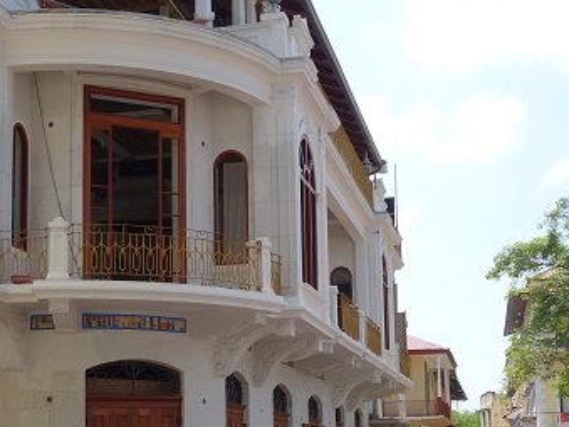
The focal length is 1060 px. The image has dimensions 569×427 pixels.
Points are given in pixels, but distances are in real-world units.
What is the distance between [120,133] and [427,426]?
41799 millimetres

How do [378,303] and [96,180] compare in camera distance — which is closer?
[96,180]

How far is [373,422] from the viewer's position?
38.0 meters

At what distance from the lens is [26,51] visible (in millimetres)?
17026

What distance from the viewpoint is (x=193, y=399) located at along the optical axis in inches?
696

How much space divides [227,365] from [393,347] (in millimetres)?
15452

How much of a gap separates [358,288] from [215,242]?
1173 centimetres

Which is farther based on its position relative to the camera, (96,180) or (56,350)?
(96,180)

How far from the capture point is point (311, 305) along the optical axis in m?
19.9

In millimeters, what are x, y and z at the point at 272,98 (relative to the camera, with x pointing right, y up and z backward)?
(-226, 2060, -19438)

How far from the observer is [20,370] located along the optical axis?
16.9 m

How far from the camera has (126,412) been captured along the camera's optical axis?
1724cm

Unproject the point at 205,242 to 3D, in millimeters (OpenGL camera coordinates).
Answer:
(-1367, -511, -18294)

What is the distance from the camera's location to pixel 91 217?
18.7 m

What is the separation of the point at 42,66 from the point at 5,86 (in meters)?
0.68

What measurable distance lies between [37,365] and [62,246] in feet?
7.24

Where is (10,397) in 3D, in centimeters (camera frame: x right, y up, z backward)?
(-445, -298, -1685)

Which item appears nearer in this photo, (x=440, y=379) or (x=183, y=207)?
(x=183, y=207)

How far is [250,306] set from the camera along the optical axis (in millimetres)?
17241

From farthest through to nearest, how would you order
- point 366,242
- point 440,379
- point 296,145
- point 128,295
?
1. point 440,379
2. point 366,242
3. point 296,145
4. point 128,295

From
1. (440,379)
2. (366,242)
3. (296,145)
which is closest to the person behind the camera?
(296,145)

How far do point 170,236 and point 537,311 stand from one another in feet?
71.1

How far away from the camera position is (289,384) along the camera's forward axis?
870 inches
